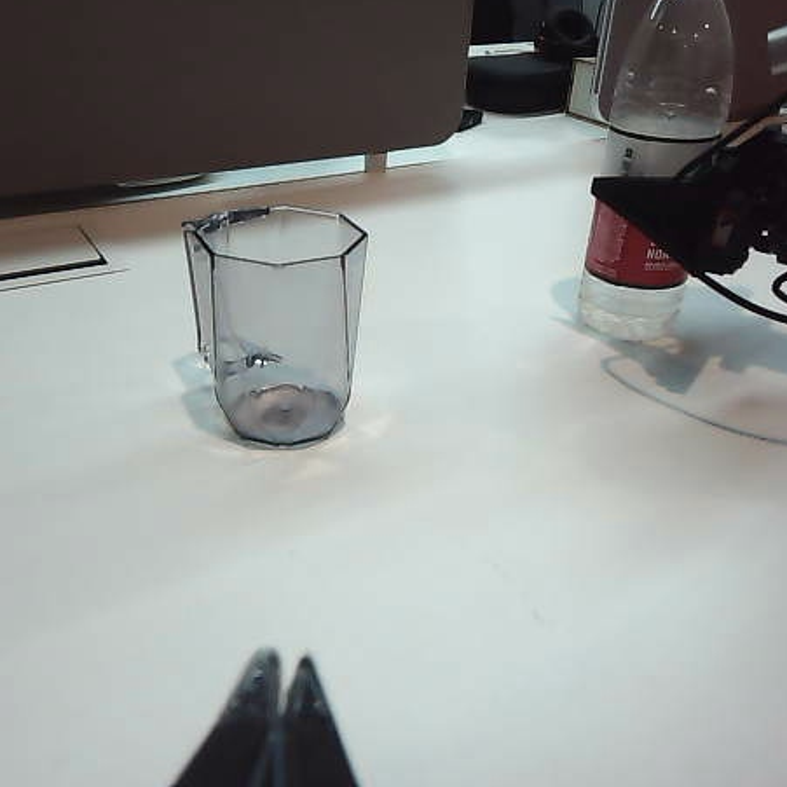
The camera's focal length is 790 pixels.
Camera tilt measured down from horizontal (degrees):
32°
